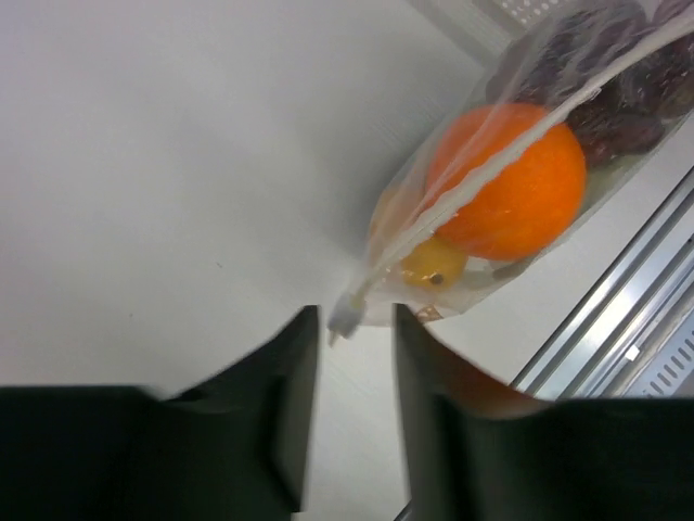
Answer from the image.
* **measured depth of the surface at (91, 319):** 35.9 cm.
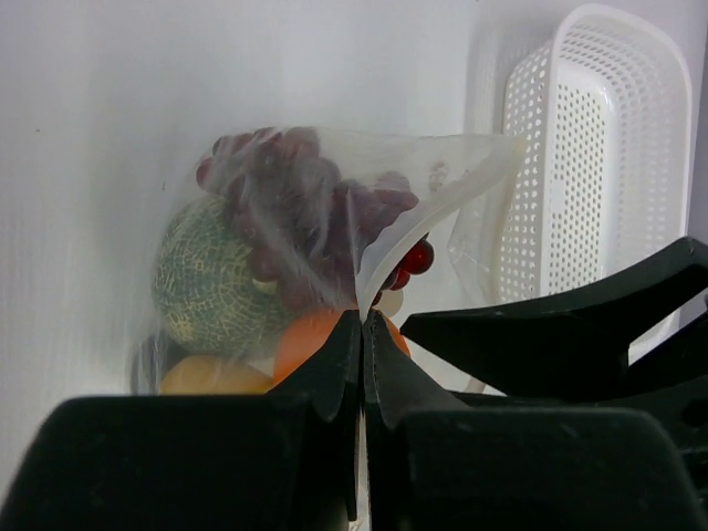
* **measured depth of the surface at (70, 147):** 30.3 cm.
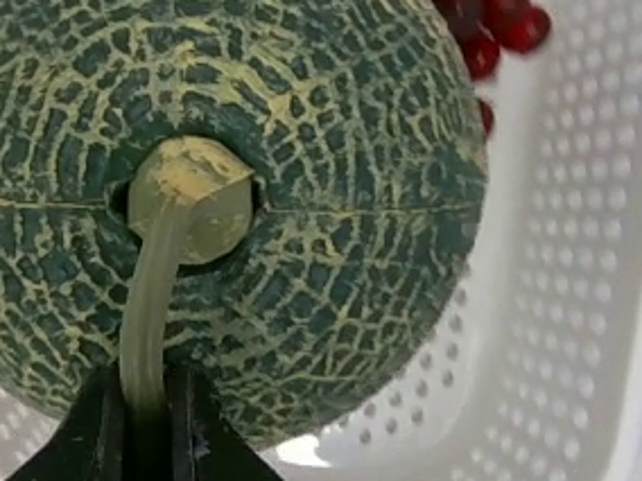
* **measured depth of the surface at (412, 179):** 15.3 cm.
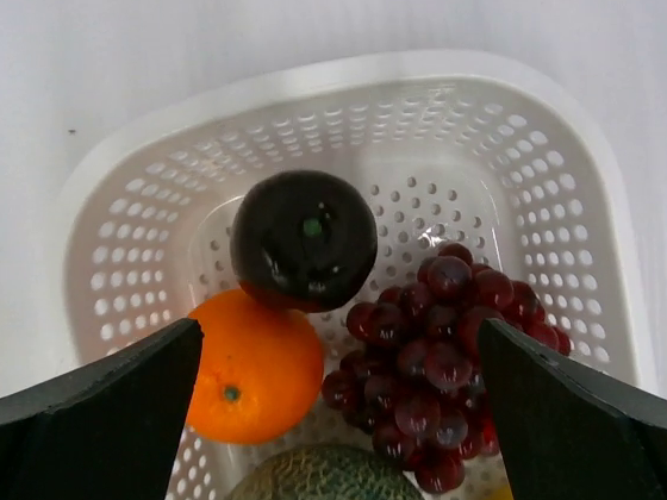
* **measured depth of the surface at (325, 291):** 20.4 cm.
